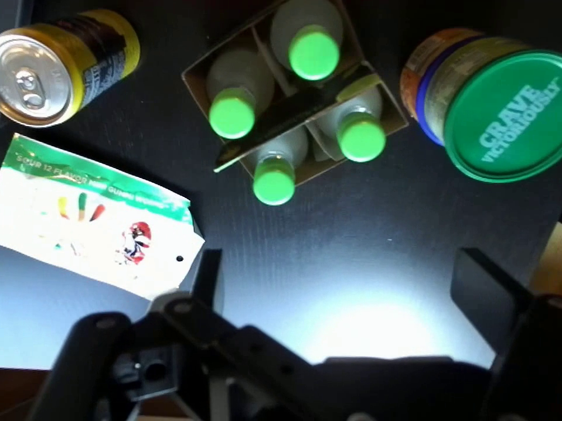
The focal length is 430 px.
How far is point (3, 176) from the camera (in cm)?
42.0
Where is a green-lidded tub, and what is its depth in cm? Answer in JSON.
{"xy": [518, 116], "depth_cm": 27.8}
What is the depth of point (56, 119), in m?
0.27
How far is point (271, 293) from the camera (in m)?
0.52
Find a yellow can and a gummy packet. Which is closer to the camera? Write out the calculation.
Yellow can: pixel (58, 67), depth ≈ 25.4 cm
Gummy packet: pixel (87, 216), depth ≈ 44.9 cm
Compare the depths: 25.4 < 44.9
Closer: yellow can
